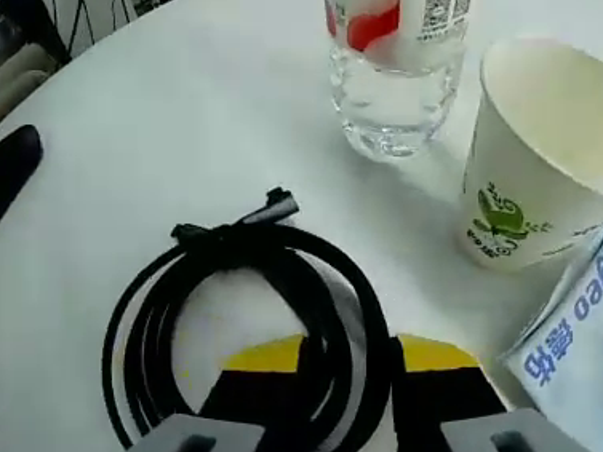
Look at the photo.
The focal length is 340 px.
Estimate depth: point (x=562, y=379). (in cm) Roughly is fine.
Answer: 9
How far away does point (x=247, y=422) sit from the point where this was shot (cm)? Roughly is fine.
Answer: 7
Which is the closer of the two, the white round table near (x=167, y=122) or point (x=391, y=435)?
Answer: point (x=391, y=435)
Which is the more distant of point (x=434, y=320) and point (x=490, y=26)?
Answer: point (x=490, y=26)
